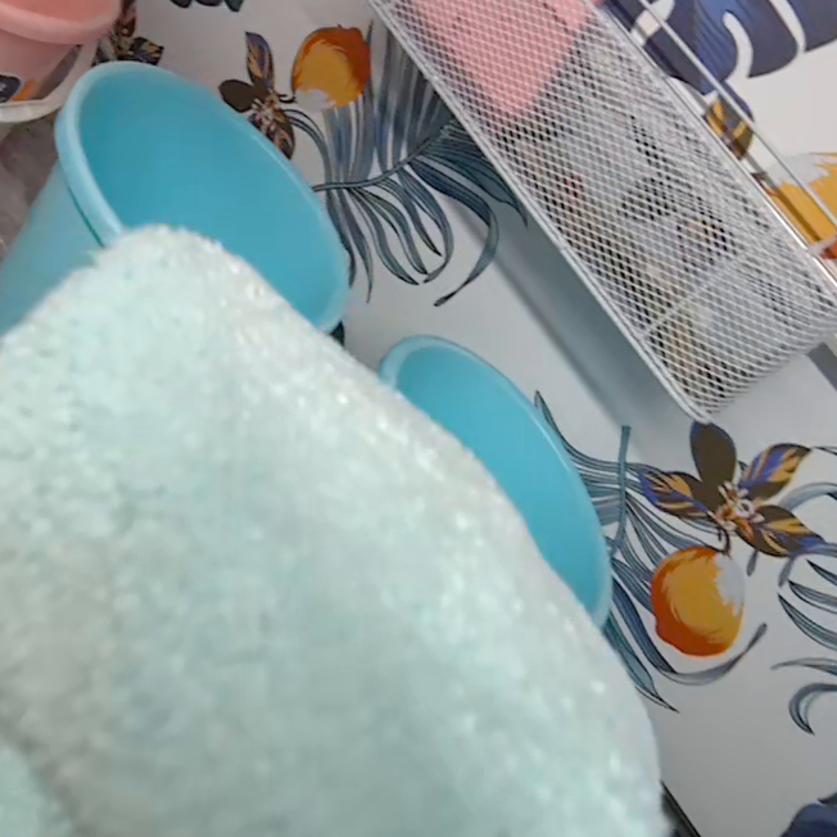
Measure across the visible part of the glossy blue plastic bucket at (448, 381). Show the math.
Actual span ~ 20.5 cm
Edge pixels: (410, 338), (608, 562)
Span in the image = sqrt((608 - 410)**2 + (562 - 338)**2) = 299 px
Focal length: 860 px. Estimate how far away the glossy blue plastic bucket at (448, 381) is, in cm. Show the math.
Depth = focal length * actual span / span in the image = 860 * 20.5 / 299 = 59.0 cm
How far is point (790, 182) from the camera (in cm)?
58.4
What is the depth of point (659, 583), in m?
0.686
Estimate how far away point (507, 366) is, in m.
0.732
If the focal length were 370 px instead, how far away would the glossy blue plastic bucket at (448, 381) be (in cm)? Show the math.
Depth = focal length * actual span / span in the image = 370 * 20.5 / 299 = 25.4 cm
